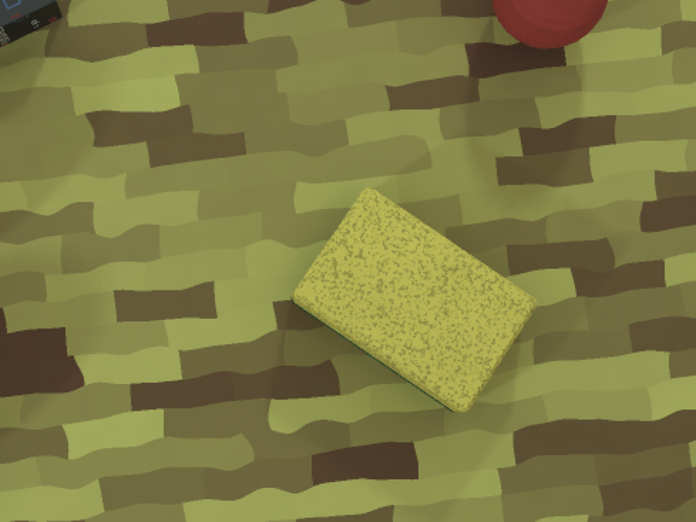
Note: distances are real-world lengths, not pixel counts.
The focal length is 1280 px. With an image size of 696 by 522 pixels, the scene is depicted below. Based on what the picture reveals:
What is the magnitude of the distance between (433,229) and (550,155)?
8.5 cm

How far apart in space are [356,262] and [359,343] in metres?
0.041

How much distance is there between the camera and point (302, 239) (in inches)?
26.02

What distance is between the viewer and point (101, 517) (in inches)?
24.95

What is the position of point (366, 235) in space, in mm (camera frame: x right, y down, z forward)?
(9, -13, 634)

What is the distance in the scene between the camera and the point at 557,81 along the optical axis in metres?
0.685

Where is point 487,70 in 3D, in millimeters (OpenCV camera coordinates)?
(74, -101, 682)

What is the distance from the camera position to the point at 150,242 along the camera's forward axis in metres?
0.653

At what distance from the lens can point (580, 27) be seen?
0.647 meters

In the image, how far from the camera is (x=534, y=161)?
678mm

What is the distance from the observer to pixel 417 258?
0.635 meters

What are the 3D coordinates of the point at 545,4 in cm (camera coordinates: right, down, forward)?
(9.8, -12.7, 63.6)

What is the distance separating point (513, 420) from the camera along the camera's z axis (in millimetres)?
660

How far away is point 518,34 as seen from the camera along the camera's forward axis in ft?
2.152
